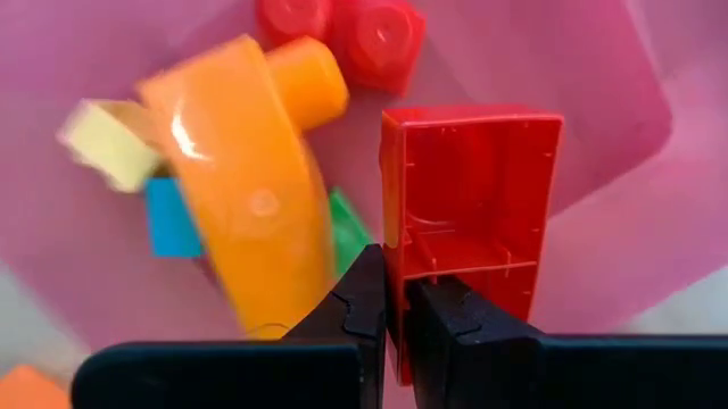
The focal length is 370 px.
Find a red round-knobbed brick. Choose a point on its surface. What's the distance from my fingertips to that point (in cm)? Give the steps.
Where the fingertips would meet: pixel (398, 267), depth ≈ 10.9 cm
Red round-knobbed brick: pixel (291, 18), depth ≈ 13.1 cm
Ahead = object depth − fingertip depth = 13.1 − 10.9 = 2.2 cm
Right of the fingertips ≈ -3.6 cm
Down from the fingertips ≈ -8.4 cm
Straight-line distance = √(ahead² + right² + down²) = √(2.2² + (-3.6)² + (-8.4)²) = 9.4 cm
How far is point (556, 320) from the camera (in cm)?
20.2
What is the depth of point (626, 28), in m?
0.168
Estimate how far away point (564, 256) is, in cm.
19.3
